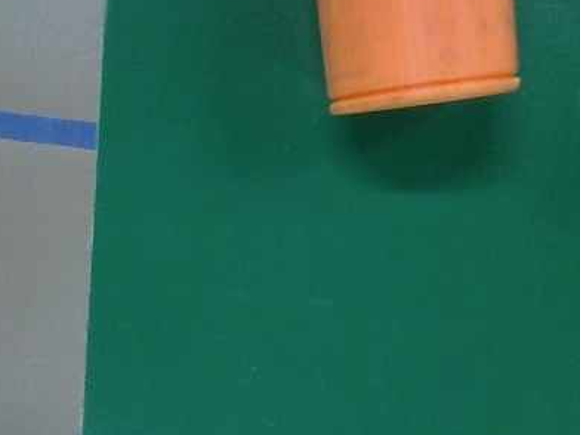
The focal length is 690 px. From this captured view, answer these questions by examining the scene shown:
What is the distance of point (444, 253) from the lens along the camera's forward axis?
0.639 ft

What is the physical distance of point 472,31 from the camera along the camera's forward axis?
15.0 centimetres

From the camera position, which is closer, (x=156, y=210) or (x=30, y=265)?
(x=156, y=210)

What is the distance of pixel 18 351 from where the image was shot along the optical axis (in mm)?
269

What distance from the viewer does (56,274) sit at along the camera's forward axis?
26.5 cm

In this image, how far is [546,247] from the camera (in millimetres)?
195

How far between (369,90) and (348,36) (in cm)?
1.3

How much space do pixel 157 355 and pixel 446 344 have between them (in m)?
0.083

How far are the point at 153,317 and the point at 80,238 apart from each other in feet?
0.269

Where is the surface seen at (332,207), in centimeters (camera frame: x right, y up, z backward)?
(1.2, 0.3, -19.2)

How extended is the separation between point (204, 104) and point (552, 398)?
0.131 meters

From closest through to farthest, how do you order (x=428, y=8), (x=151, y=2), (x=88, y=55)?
(x=428, y=8) → (x=151, y=2) → (x=88, y=55)

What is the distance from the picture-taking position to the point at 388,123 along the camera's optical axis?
189 mm

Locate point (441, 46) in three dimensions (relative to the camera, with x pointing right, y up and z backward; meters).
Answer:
(0.032, 0.037, -0.149)

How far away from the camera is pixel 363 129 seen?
18.9cm

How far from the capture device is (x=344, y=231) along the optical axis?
193 mm

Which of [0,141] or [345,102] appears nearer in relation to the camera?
[345,102]

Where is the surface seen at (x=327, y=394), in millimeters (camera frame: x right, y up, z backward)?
(11, -52, -200)

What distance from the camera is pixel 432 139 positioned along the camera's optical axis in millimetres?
190

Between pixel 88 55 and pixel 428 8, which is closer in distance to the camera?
pixel 428 8

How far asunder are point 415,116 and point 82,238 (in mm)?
141

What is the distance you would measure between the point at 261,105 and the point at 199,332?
6.6cm

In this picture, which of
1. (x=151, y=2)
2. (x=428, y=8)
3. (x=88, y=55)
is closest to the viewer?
(x=428, y=8)
